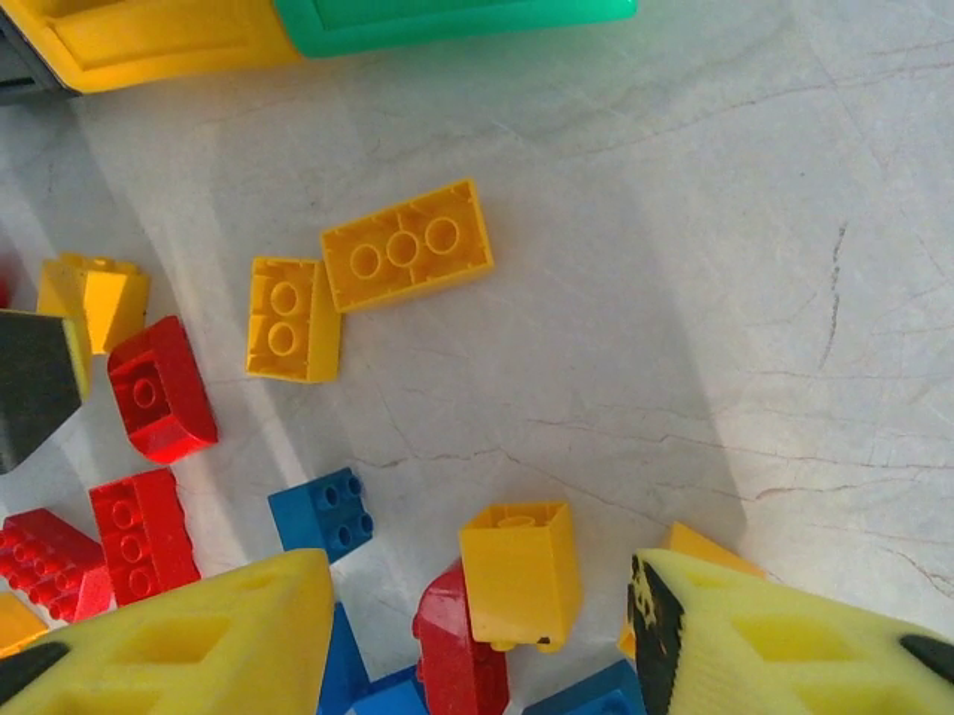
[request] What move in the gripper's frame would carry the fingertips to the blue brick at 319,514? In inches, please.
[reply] left by 2.3 in, down by 3.0 in, forward by 4.1 in
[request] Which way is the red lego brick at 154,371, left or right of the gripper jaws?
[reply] left
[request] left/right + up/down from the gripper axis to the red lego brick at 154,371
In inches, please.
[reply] left by 5.7 in, down by 1.9 in
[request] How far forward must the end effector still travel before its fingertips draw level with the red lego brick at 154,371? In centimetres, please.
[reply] 16.4 cm
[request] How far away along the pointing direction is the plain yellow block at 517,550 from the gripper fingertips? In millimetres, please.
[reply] 75 mm
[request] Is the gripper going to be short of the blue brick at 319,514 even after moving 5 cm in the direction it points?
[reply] yes
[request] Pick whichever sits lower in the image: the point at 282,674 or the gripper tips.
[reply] the point at 282,674
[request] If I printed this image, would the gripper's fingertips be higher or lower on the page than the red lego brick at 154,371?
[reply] lower
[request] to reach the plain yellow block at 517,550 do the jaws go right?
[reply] yes
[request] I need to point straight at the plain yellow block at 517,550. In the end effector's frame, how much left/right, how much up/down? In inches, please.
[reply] right by 0.5 in, down by 2.6 in
